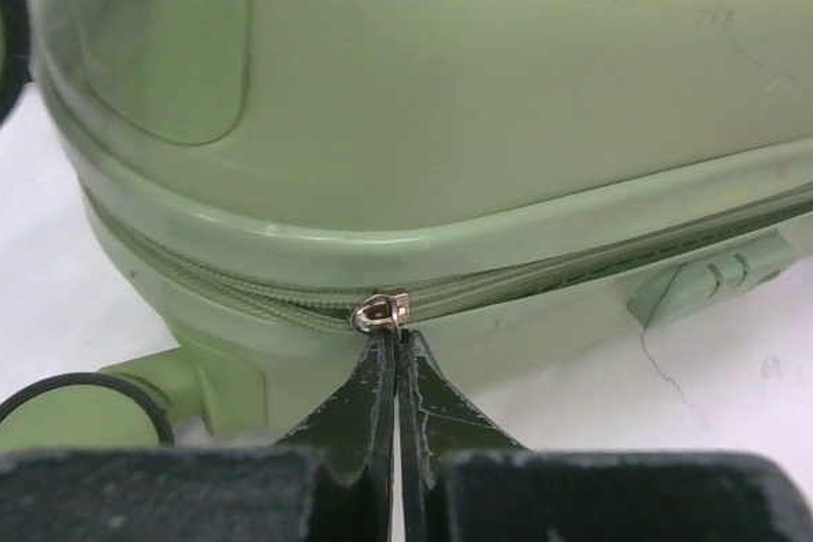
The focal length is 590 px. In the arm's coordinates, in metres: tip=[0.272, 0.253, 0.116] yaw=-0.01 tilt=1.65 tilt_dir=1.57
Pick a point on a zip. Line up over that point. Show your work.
Zip: at (329, 310)
Where the gripper would land: (398, 340)
Offset right in the picture ≈ -0.018 m
Offset up in the picture ≈ 0.002 m
Picture right, in the arm's axes = (cos(yaw), sin(yaw)) = (cos(-0.01), sin(-0.01)) = (1.000, -0.010)
Picture up, in the arm's axes = (-sin(yaw), cos(yaw)) = (0.010, 1.000)
Move = offset right · picture right + offset up · picture up = -0.018 · (1.000, -0.010) + 0.002 · (0.010, 1.000) = (-0.018, 0.002) m
New position = tip + move = (0.272, 0.253) + (-0.018, 0.002) = (0.254, 0.255) m
Distance to move = √((-0.018)² + 0.002²) = 0.018 m
Lined up to begin with (within 0.02 m)? 0.018 < 0.02, so yes
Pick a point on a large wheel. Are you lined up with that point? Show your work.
Large wheel: at (82, 409)
Where the gripper would land: (398, 340)
Offset right in the picture ≈ -0.082 m
Offset up in the picture ≈ -0.004 m
Picture right, in the arm's axes = (cos(yaw), sin(yaw)) = (cos(-0.01), sin(-0.01)) = (1.000, -0.010)
Picture up, in the arm's axes = (-sin(yaw), cos(yaw)) = (0.010, 1.000)
Move = offset right · picture right + offset up · picture up = -0.082 · (1.000, -0.010) + (-0.004) · (0.010, 1.000) = (-0.082, -0.003) m
New position = tip + move = (0.272, 0.253) + (-0.082, -0.003) = (0.190, 0.250) m
Distance to move = √((-0.082)² + (-0.003)²) = 0.082 m
Lined up (within 0.02 m)? 0.082 ≥ 0.02, so no
